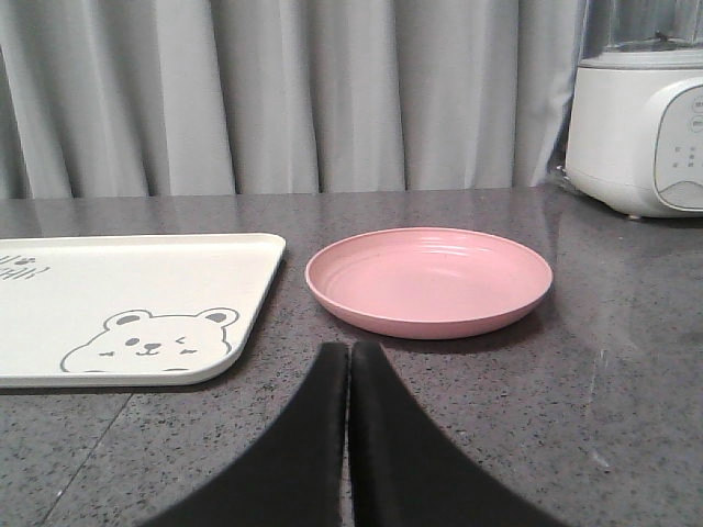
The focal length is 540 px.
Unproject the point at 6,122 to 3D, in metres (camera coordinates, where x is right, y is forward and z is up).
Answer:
(-0.519, 0.823, 0.188)

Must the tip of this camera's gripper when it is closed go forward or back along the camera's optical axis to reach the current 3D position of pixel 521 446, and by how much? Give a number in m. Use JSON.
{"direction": "forward", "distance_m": 0.168}

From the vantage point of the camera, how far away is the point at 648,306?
1.415ft

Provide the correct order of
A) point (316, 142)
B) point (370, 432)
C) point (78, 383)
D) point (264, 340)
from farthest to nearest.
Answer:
point (316, 142) > point (264, 340) > point (78, 383) > point (370, 432)

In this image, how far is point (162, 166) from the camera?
827 millimetres

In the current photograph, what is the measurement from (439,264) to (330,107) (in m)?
0.374

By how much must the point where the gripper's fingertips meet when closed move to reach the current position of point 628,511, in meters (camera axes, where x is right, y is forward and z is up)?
(0.125, 0.126, -0.089)

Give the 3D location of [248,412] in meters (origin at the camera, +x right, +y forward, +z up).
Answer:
(-0.061, 0.324, -0.099)

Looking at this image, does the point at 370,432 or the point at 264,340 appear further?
the point at 264,340

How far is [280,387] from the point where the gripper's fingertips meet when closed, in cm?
23.8

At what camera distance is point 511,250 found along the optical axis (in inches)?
19.20

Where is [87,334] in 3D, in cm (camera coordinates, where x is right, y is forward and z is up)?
(-20.0, 41.6, -6.7)

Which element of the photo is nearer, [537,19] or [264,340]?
[264,340]

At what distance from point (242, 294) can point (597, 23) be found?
22.59 inches

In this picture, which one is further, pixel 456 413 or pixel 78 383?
pixel 78 383

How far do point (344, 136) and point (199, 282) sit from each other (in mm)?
385

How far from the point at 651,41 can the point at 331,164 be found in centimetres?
43.9

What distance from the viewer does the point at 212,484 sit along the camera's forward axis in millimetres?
66

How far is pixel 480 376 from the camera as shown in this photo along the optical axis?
350 millimetres

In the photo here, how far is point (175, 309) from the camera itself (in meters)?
0.448

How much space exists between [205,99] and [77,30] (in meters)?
0.198

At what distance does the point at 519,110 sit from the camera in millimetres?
774

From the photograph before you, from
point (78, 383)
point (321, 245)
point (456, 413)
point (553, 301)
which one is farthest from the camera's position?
point (321, 245)

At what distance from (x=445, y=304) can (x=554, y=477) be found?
0.180m

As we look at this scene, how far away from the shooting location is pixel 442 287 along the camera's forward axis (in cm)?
46.5

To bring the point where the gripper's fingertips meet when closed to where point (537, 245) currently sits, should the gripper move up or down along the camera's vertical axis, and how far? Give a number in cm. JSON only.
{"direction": "up", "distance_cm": 3.2}

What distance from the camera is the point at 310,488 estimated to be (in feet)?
0.214
